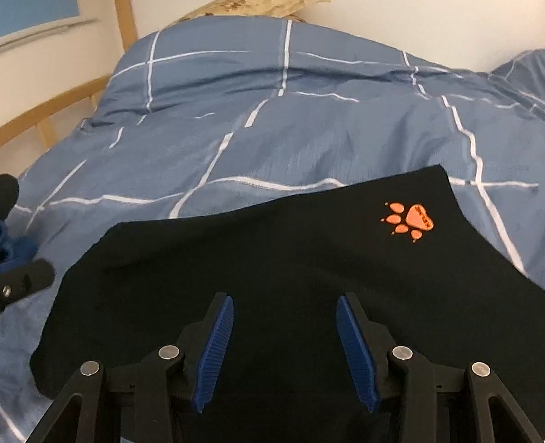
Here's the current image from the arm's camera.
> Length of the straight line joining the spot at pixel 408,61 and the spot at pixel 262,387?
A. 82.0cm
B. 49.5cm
A
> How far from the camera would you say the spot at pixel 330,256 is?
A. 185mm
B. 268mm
A
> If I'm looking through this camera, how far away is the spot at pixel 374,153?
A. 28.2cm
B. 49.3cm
A
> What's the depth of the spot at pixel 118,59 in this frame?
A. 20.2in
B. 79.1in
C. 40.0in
C
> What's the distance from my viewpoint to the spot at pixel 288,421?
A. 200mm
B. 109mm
B
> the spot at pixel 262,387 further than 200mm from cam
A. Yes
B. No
B
